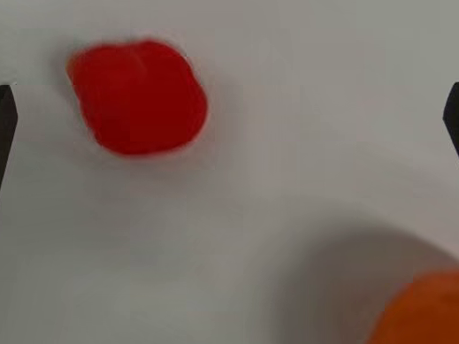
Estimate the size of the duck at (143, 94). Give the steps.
Physical size ≈ 4.7 cm
Endpoints: (81, 115), (196, 77)
Apparent size = √((196 − 81)² + (115 − 77)²) = 121 px
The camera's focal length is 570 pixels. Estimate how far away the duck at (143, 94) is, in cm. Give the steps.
Depth = focal length × physical size ÷ apparent size = 570 × 4.7 ÷ 121 = 22.1 cm
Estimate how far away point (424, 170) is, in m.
0.22
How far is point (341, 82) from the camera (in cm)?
23.0
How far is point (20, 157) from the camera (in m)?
0.24
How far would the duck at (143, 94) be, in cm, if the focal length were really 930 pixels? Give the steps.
Depth = focal length × physical size ÷ apparent size = 930 × 4.7 ÷ 121 = 36.1 cm
